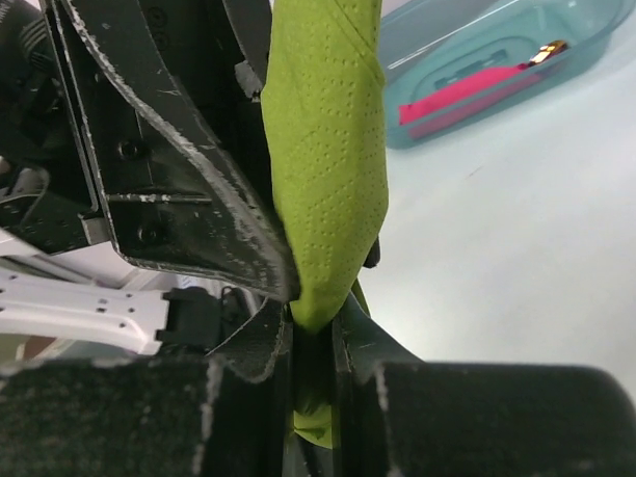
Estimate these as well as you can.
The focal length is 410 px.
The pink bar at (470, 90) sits 54.0 cm from the camera.
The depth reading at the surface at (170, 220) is 13.3 cm.
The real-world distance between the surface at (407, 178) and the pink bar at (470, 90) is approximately 14.0 cm.
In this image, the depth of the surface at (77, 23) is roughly 11.2 cm.
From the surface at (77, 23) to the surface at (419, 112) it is 50.9 cm.
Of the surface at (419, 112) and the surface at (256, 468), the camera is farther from the surface at (419, 112).
